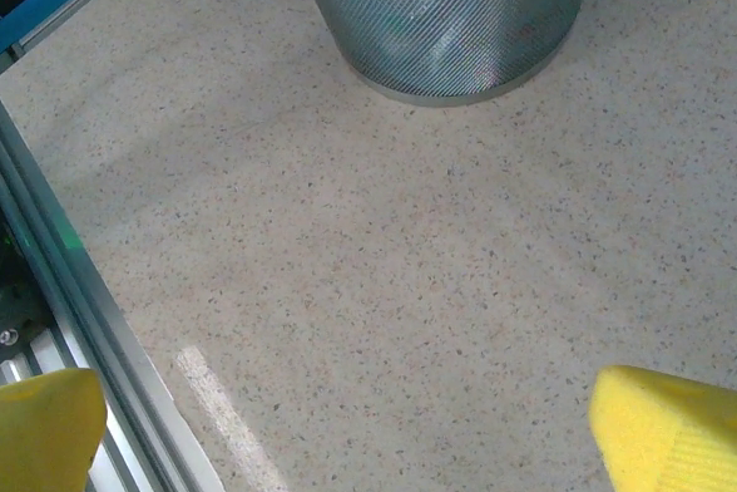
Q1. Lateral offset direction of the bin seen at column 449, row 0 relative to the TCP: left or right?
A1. Right

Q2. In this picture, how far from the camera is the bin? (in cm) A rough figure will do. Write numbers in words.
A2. Twenty-nine centimetres

